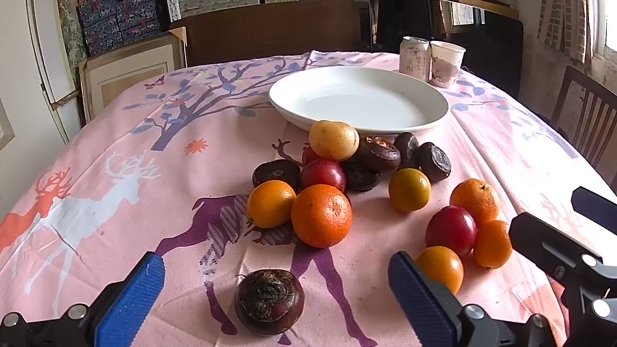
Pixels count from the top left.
Q: If someone named the wrong side of the dark fruit at [270, 296] for the chestnut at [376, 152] from the camera's view, which side would the error say: left or right?
A. right
B. left
A: B. left
Q: If the dark fruit at [270, 296] is nudged a bit to the right in the camera view, does the horizontal gap between it and the chestnut shrink?
A. no
B. yes
A: B. yes
Q: Pulled directly away from the camera, would the dark fruit at [270, 296] lead the way ahead of the chestnut?
A. no
B. yes
A: A. no
Q: If the photo were rotated 90 degrees clockwise, which would be further right: the chestnut or the dark fruit at [270, 296]?
A. the dark fruit
B. the chestnut
A: B. the chestnut
Q: If depth is the z coordinate along the optical axis, pointing away from the lens, is the depth of the dark fruit at [270, 296] higher than that of the chestnut?
A. no
B. yes
A: A. no
